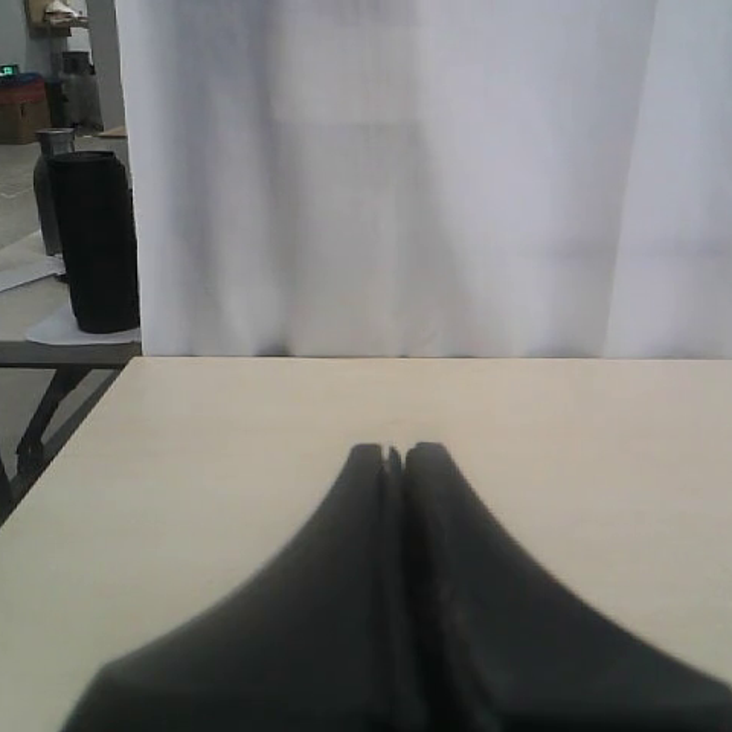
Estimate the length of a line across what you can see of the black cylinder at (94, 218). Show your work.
Real size ~ 17.7 cm
Edge pixels: (84, 151), (112, 331)
Apparent size = sqrt((112 - 84)**2 + (331 - 151)**2) = 182 px
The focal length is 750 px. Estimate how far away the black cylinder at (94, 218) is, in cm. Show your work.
Distance = focal length * real size / apparent size = 750 * 17.7 / 182 = 72.9 cm
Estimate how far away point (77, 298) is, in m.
0.753
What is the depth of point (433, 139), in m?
0.620
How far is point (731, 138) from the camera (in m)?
0.632
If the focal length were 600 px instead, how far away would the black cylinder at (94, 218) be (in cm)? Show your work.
Distance = focal length * real size / apparent size = 600 * 17.7 / 182 = 58.4 cm
